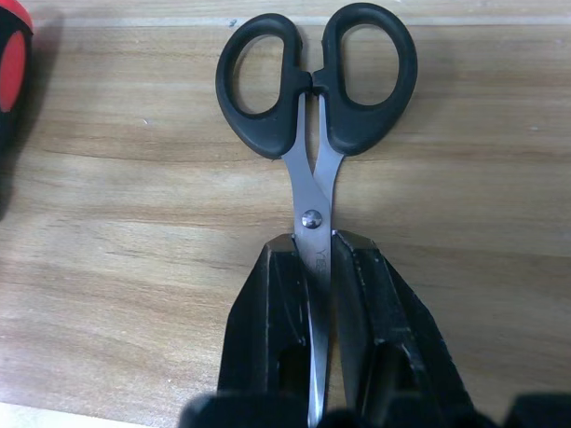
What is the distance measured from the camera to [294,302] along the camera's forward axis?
0.234 ft

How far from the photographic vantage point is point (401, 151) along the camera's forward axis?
0.380ft

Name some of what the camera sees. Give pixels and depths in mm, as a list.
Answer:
- black scissors [314,99]: 124 mm

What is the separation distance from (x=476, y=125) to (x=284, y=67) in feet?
0.210

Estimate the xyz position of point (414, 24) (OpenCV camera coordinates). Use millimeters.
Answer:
(44, -65, 125)

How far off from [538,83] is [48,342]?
0.177 meters

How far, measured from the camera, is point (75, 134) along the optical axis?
0.138m

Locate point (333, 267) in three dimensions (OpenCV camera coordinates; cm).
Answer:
(1.3, 1.4, 9.9)

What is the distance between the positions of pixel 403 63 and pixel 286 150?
0.150ft

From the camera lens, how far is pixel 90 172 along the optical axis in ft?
0.435

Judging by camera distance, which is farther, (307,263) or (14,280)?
(14,280)

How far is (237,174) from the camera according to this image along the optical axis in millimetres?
123

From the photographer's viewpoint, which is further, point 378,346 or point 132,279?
point 132,279

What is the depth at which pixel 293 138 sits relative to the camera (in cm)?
11.6

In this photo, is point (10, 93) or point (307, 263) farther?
point (10, 93)

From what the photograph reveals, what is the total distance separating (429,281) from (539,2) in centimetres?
10.1

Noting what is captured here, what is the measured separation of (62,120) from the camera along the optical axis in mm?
141

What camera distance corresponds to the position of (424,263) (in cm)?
10.7
